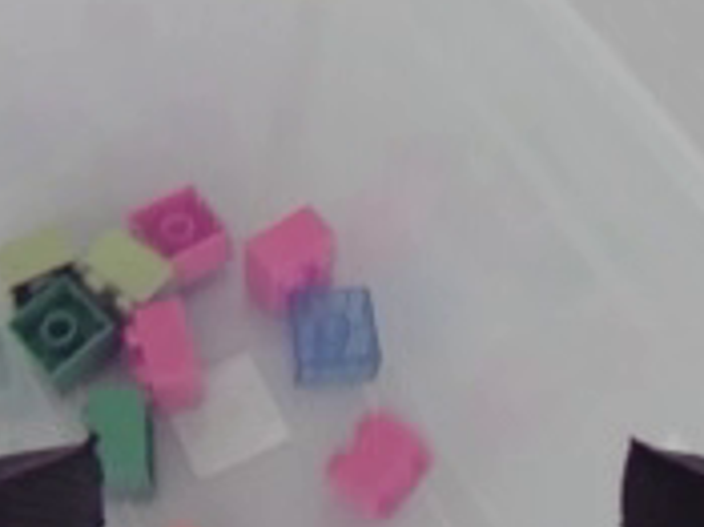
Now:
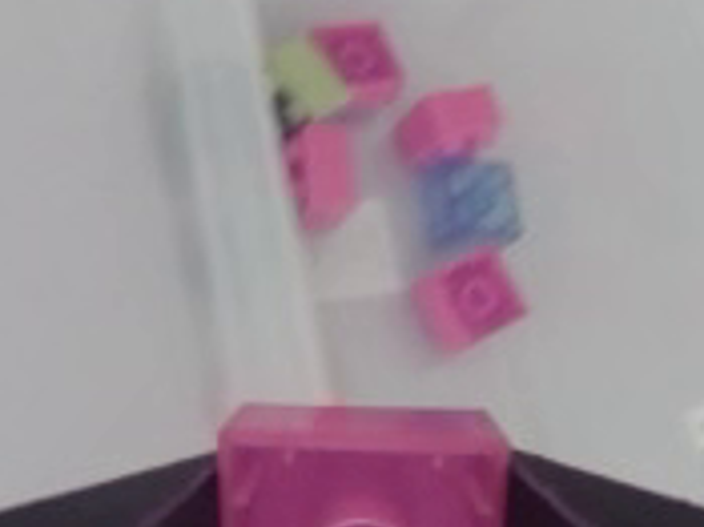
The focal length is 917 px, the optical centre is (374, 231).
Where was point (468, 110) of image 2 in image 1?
[296, 238]
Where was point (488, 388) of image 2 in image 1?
[414, 503]
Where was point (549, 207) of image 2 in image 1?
[416, 305]
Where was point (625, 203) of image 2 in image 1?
[462, 269]
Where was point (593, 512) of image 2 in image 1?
on the gripper
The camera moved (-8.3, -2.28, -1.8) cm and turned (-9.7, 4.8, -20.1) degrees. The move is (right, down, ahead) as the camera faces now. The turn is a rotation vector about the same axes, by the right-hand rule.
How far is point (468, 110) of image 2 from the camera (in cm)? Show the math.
Same point in image 1: (296, 238)
Lens distortion: small
Corrected for the turn = (296, 238) rotated by (9.7, -4.8, 20.1) degrees = (247, 42)
Shift in x = 247 − 468 = -221 px
Pixels from centre = 247 − 374 = -127 px
Depth = (focal length × move right − pixels from centre × move ahead) ÷ shift = (917 × (-8.3) − (-127) × (-1.8)) ÷ (-221) = (-7611.1 − 228.6) ÷ (-221) = -7839.7 ÷ (-221) = 35.5 cm
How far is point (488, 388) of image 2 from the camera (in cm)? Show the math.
Same point in image 1: (414, 503)
Lens distortion: too large to triangulate
Depth ≈ 35.5 cm
